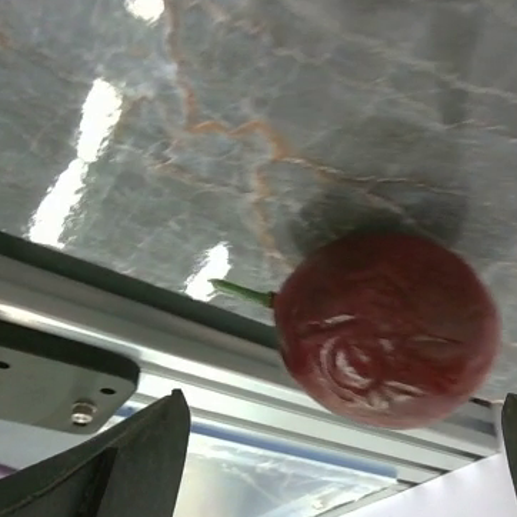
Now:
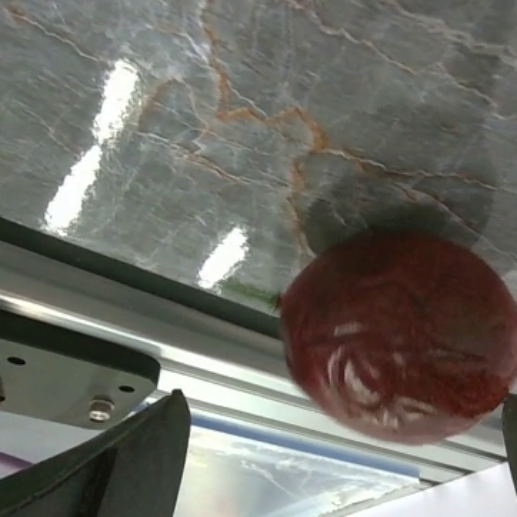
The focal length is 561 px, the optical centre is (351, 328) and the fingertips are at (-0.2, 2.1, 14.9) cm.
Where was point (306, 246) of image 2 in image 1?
[273, 248]
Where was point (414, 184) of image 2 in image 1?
[369, 189]
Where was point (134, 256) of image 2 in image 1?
[113, 261]
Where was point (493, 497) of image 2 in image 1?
[469, 497]
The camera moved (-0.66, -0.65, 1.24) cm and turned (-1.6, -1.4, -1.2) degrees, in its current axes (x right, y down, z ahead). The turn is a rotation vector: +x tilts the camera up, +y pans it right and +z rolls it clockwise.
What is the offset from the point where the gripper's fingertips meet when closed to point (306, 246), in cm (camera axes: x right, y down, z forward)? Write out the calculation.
In image 1: (273, 248)
Lens distortion: small
Corrected for the turn = (273, 248) rotated by (1.6, 1.4, 1.2) degrees = (288, 231)
Disparity in x = 288 - 306 = -18 px
Pixels from centre = 288 - 351 = -63 px
Depth = (focal length · move right - pixels from centre · move ahead) / disparity = (561 · (-0.66) - (-63) · 1.24) / (-18) = (-370.26 - (-78.12)) / (-18) = -292.14 / (-18) = 16.2 cm
Right of the camera = (x - centre x) · depth / focal length = (306 - 351) · 16.2 / 561 = -1.3 cm
Down from the camera = (y - centre y) · depth / focal length = (246 - 328) · 16.2 / 561 = -2.4 cm
Offset = (right, down, depth) - fingertips = (-1.3, -2.4, 16.2) - (-0.2, 2.1, 14.9) = (-1.1, -4.5, 1.3) cm
Between the fingers? no
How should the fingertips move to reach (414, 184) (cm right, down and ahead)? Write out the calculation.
In image 1: (369, 189)
Lens distortion: small
Corrected for the turn = (369, 189) rotated by (1.6, 1.4, 1.2) degrees = (386, 173)
Disparity in x = 386 - 414 = -28 px
Pixels from centre = 386 - 351 = 35 px
Depth = (focal length · move right - pixels from centre · move ahead) / disparity = (561 · (-0.66) - 35 · 1.24) / (-28) = (-370.26 - 43.4) / (-28) = -413.66 / (-28) = 14.8 cm
Right of the camera = (x - centre x) · depth / focal length = (414 - 351) · 14.8 / 561 = 1.7 cm
Down from the camera = (y - centre y) · depth / focal length = (184 - 328) · 14.8 / 561 = -3.8 cm
Offset = (right, down, depth) - fingertips = (1.7, -3.8, 14.8) - (-0.2, 2.1, 14.9) = (1.9, -5.9, -0.1) cm
Between the fingers? no
